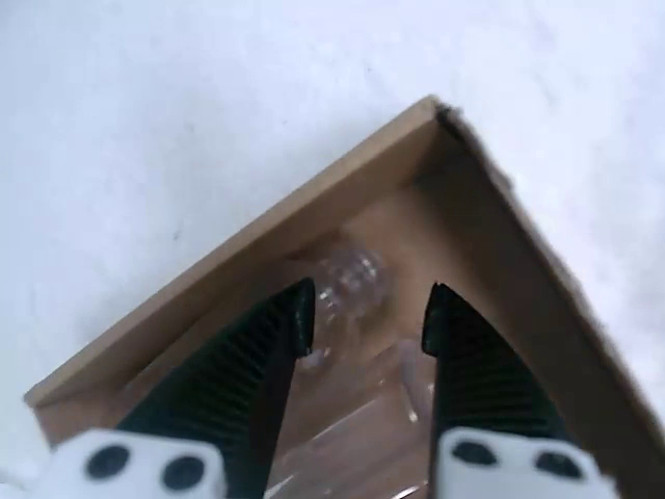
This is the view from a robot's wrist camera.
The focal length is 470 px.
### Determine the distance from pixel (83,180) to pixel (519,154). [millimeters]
185 mm

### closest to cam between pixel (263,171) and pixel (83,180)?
pixel (263,171)

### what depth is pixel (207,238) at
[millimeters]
191 mm

